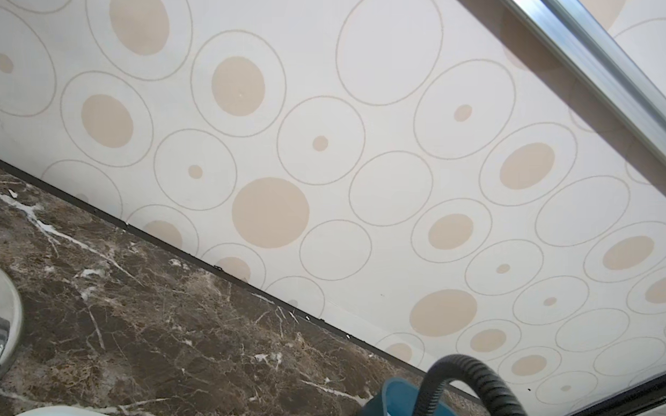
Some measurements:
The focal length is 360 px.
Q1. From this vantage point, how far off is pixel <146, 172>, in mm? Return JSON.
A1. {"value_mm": 429}

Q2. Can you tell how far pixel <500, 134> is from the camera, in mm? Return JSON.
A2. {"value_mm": 469}

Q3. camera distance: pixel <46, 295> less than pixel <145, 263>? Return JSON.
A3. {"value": true}

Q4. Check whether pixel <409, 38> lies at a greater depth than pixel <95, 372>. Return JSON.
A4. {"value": true}

